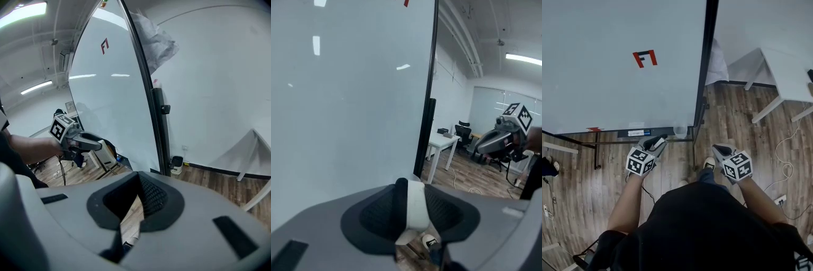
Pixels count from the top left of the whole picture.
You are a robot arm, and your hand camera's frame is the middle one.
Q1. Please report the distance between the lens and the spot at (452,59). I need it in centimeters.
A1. 183 cm

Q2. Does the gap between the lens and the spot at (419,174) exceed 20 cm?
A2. yes

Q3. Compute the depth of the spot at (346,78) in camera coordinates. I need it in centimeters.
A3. 11 cm

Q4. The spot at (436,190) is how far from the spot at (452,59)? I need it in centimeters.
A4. 285 cm

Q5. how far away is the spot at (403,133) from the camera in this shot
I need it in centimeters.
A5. 23 cm

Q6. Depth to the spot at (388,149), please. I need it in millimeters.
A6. 208 mm

